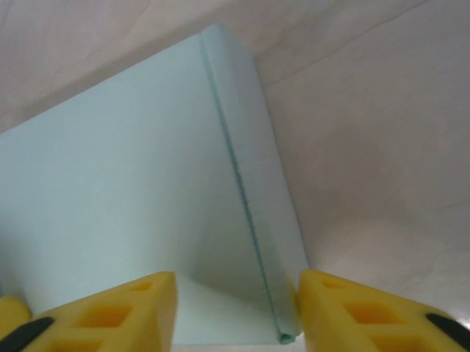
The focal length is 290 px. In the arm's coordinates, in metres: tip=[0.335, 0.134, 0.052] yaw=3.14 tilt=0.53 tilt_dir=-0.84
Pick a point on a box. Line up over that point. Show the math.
Box: pixel (110, 183)
Going straight down, the gripper lands at: (238, 282)
Error right in the image ≈ -0.053 m
Error up in the image ≈ 0.032 m
Image right, in the arm's axes = (cos(yaw), sin(yaw)) = (cos(3.14), sin(3.14)) = (-1.000, 0.002)
Image up, in the arm's axes = (-sin(yaw), cos(yaw)) = (-0.002, -1.000)
Move = error right × image right + error up × image up = -0.053 × (-1.000, 0.002) + 0.032 × (-0.002, -1.000) = (0.053, -0.032) m
Target = tip + move = (0.335, 0.134) + (0.053, -0.032) = (0.388, 0.102) m
Distance to move = √(0.053² + (-0.032)²) = 0.062 m
Lined up to begin with (within 0.02 m)? 0.062 ≥ 0.02, so no
